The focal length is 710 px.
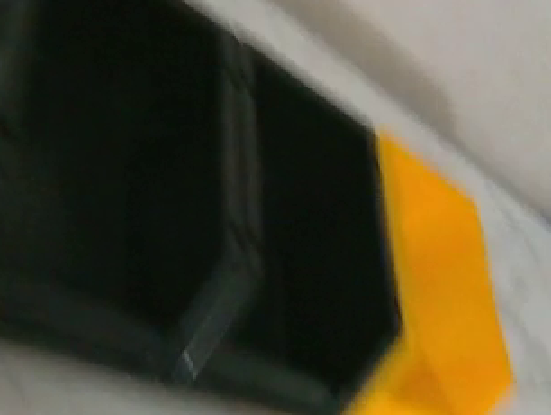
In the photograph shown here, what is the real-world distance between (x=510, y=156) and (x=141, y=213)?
0.566 meters

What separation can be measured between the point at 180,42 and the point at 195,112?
0.125 feet

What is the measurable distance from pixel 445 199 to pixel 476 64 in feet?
0.747

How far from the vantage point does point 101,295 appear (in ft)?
1.080

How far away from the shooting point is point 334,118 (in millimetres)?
427

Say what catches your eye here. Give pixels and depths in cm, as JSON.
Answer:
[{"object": "yellow bin", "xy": [438, 295], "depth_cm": 50.3}]

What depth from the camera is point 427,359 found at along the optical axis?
19.35 inches

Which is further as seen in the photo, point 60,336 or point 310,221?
point 310,221

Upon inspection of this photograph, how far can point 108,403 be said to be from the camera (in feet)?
1.029

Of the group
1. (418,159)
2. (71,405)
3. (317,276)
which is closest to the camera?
(71,405)

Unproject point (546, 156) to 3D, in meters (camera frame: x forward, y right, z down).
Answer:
(0.817, 0.290, -0.053)

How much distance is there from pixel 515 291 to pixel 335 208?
0.376 meters

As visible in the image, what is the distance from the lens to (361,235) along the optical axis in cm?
41.3

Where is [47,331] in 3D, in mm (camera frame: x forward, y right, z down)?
(265, -89, 48)

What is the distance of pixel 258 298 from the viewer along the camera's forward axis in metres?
0.421

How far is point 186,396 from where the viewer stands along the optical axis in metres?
0.351

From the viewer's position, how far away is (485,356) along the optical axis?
1.542 ft

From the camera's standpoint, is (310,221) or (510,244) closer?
(310,221)
